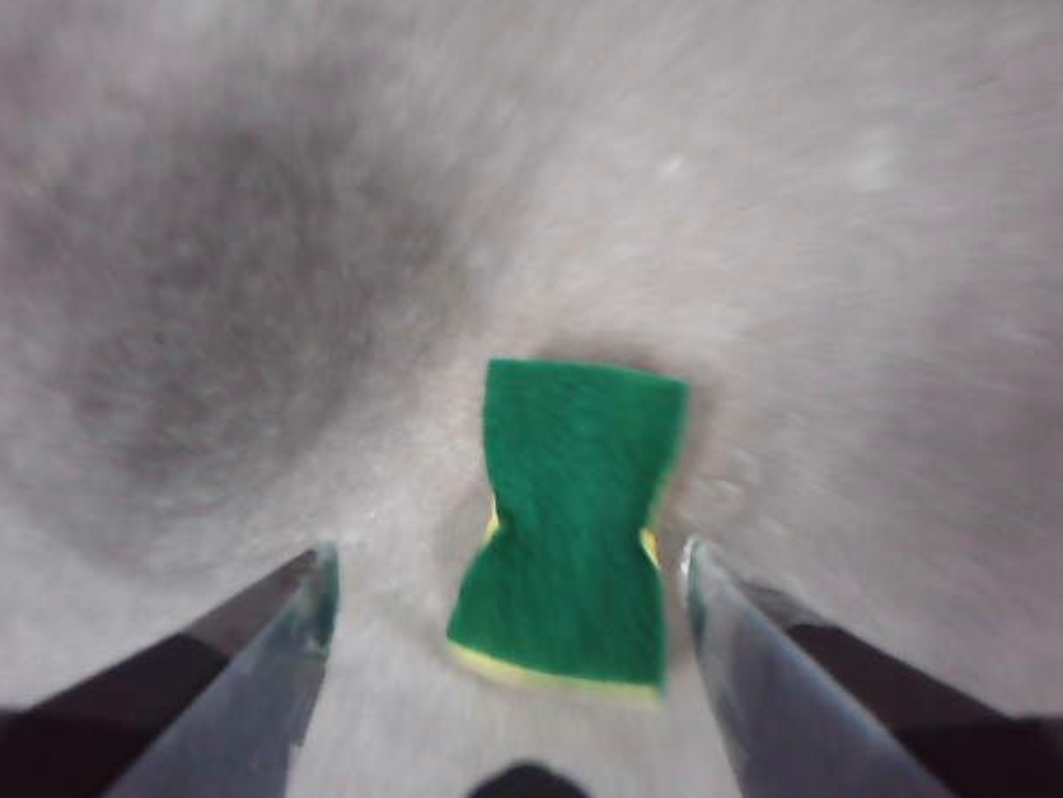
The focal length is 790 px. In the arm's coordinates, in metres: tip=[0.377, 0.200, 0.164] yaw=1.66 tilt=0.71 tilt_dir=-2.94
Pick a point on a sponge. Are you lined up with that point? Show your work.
Sponge: at (557, 605)
Where the gripper would land, going straight down: (543, 618)
Offset right in the picture ≈ 0.004 m
Offset up in the picture ≈ 0.004 m
Picture right, in the arm's axes = (cos(yaw), sin(yaw)) = (cos(1.66), sin(1.66)) = (-0.089, 0.996)
Picture up, in the arm's axes = (-sin(yaw), cos(yaw)) = (-0.996, -0.089)
Move = offset right × picture right + offset up × picture up = 0.004 × (-0.089, 0.996) + 0.004 × (-0.996, -0.089) = (-0.004, 0.004) m
New position = tip + move = (0.377, 0.200) + (-0.004, 0.004) = (0.373, 0.204) m
Distance to move = √((-0.004)² + 0.004²) = 0.006 m
Lined up (within 0.02 m)? 0.006 < 0.02, so yes
